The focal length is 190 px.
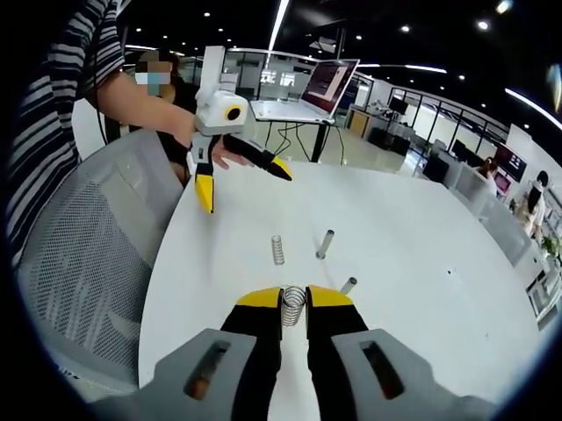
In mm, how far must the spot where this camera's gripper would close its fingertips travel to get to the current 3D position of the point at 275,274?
142

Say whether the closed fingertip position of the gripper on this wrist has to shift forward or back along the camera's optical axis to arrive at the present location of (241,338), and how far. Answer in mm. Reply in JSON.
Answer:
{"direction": "back", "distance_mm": 71}

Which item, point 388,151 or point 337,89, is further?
point 388,151

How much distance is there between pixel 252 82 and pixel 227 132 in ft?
16.94

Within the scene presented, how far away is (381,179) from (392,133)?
4.67 meters

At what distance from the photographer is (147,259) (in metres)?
0.23

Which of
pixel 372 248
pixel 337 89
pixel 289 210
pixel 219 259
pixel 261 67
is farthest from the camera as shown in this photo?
pixel 261 67

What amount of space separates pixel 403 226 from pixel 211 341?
487 millimetres

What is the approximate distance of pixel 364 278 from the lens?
274mm

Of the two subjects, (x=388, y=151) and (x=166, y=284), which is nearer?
(x=166, y=284)

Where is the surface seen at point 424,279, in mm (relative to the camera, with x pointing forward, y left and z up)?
(279, -273, -146)

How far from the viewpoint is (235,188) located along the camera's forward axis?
422 millimetres

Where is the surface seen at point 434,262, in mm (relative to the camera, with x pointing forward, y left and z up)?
(318, -337, -129)

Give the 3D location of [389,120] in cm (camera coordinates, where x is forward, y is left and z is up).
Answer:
(403.2, -268.1, 230.3)

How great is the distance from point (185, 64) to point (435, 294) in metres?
5.88

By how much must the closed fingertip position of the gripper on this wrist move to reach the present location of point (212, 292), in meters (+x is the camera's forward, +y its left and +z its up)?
(0.091, 0.106, -0.053)

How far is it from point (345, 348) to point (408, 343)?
0.845ft

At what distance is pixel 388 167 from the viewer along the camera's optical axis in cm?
319.6

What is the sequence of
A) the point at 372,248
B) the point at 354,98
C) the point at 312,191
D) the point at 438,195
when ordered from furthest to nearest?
1. the point at 354,98
2. the point at 438,195
3. the point at 312,191
4. the point at 372,248

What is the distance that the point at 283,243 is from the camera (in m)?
0.31

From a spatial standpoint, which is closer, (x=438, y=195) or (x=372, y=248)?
(x=372, y=248)

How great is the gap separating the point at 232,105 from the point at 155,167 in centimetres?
21.5

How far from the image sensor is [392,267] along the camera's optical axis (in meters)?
0.30

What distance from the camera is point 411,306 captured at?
229 mm

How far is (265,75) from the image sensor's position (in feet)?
13.45

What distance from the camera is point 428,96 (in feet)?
11.46

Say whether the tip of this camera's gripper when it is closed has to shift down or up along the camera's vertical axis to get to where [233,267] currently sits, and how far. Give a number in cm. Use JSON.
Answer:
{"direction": "down", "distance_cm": 2.8}
